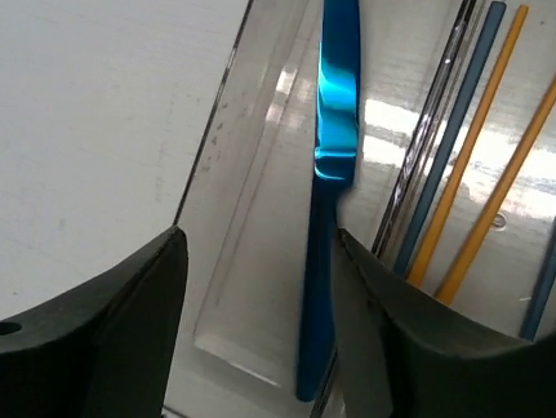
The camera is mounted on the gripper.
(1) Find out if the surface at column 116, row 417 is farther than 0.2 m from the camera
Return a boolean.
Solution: False
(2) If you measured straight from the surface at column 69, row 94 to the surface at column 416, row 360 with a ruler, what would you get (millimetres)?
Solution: 273 mm.
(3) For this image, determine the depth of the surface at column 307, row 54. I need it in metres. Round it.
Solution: 0.24 m.
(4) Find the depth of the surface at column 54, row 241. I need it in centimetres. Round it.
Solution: 29 cm.
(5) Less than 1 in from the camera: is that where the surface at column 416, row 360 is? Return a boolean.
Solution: False
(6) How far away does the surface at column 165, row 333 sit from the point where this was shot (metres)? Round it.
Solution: 0.12 m.
